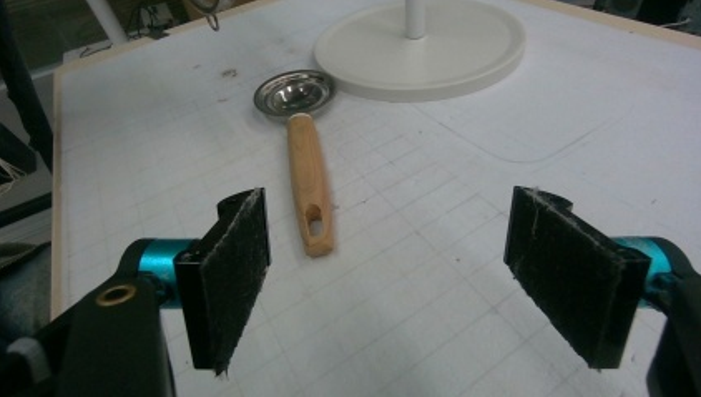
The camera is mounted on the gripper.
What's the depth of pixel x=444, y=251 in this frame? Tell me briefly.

Somewhere near 198 millimeters.

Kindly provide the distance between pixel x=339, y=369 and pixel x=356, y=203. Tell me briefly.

Best guess: 101 millimeters.

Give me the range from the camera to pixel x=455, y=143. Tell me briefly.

Depth: 259 millimeters.

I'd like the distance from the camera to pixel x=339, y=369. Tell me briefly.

About 163 millimeters.

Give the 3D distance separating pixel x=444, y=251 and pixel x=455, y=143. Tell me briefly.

Just about 95 millimeters.

